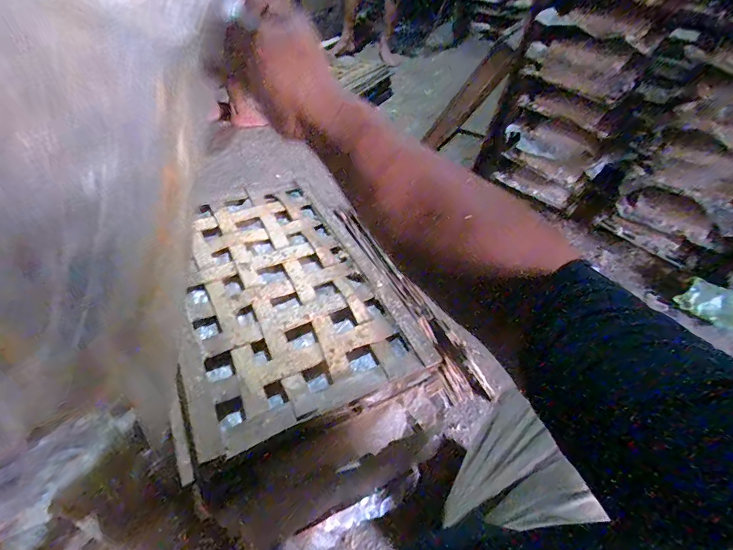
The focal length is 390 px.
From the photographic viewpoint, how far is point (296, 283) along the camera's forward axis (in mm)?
645

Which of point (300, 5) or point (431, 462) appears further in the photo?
point (431, 462)

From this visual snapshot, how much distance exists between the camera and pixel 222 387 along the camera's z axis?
494 mm

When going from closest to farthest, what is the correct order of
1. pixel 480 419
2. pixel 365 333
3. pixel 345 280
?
pixel 365 333 < pixel 345 280 < pixel 480 419

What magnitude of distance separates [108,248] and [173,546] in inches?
26.04

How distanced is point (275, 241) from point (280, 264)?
2.42 inches

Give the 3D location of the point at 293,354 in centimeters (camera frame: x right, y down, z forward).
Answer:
(-10.2, 11.1, 54.8)

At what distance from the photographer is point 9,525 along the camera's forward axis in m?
0.745

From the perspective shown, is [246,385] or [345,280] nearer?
[246,385]

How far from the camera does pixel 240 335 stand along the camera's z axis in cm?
55.5

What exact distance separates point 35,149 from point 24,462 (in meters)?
0.766

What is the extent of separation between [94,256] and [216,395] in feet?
0.707

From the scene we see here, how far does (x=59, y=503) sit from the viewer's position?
2.547 ft

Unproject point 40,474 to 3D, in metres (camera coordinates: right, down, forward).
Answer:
(-0.673, 0.411, 0.805)

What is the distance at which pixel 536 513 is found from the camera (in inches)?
19.80

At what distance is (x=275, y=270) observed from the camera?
0.662m

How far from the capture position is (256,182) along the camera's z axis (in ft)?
2.593

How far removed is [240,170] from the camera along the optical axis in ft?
2.548

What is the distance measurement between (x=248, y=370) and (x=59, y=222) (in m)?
0.269

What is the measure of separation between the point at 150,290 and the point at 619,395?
52.6cm

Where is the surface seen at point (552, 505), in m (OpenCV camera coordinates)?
(0.237, 0.293, 0.497)

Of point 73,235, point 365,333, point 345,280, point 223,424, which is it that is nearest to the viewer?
point 73,235

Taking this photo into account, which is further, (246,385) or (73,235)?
(246,385)
